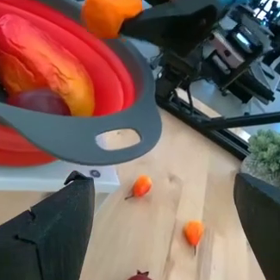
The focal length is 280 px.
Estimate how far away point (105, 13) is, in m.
0.182
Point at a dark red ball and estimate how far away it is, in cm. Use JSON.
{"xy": [36, 103], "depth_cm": 18.3}
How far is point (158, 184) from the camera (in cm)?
48.1
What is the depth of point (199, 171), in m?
0.570
